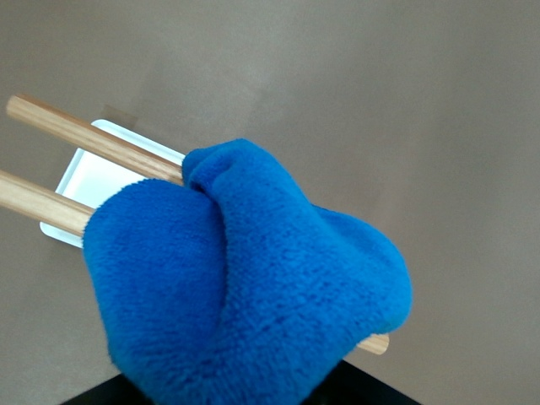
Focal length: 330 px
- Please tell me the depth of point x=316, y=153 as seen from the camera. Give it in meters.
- ~0.320 meters
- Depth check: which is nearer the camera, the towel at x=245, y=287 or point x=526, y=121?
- the towel at x=245, y=287
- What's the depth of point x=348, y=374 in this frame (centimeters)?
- ~10.4 centimeters
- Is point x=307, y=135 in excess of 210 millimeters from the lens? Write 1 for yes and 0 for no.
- 1
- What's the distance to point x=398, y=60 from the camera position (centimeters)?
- ~34.5 centimeters
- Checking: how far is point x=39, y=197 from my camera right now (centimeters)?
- ~14.8 centimeters
